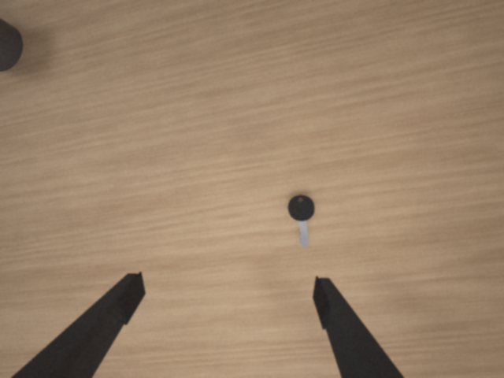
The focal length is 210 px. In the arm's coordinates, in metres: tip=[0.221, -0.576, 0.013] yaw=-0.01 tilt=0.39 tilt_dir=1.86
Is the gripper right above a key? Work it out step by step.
Key: at (302, 215)
Where the gripper would land: (248, 248)
Offset right in the image ≈ 0.042 m
Offset up in the image ≈ 0.028 m
Image right, in the arm's axes = (cos(yaw), sin(yaw)) = (cos(-0.01), sin(-0.01)) = (1.000, -0.010)
Image up, in the arm's axes = (-sin(yaw), cos(yaw)) = (0.010, 1.000)
Move = offset right · image right + offset up · image up = 0.042 · (1.000, -0.010) + 0.028 · (0.010, 1.000) = (0.042, 0.028) m
Goal = tip + move = (0.221, -0.576) + (0.042, 0.028) = (0.263, -0.548) m
Length of the move = √(0.042² + 0.028²) = 0.050 m
Lined up (within 0.02 m)? 0.050 ≥ 0.02, so no
